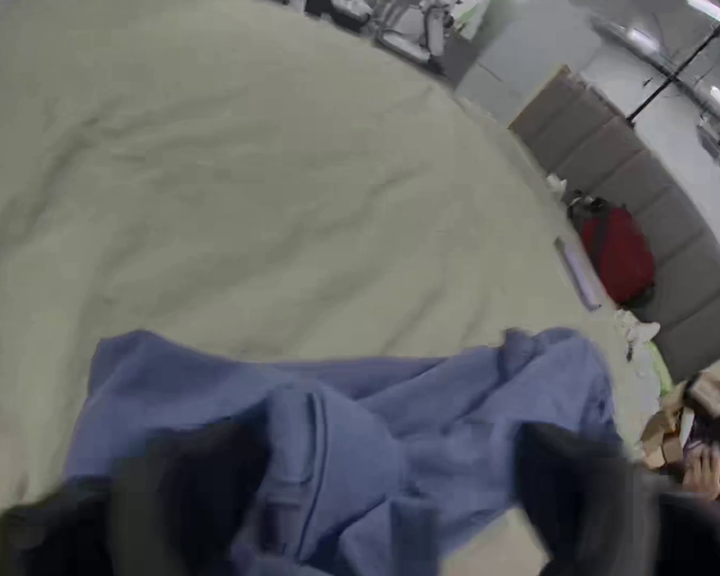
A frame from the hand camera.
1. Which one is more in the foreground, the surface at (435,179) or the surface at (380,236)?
Closer: the surface at (380,236)
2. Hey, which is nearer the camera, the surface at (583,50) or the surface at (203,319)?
The surface at (203,319) is nearer the lens.
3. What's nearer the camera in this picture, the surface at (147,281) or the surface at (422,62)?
The surface at (147,281) is the nearer one.
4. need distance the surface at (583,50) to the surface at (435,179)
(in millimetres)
approx 3489mm
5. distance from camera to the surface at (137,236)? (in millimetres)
About 142mm from the camera.
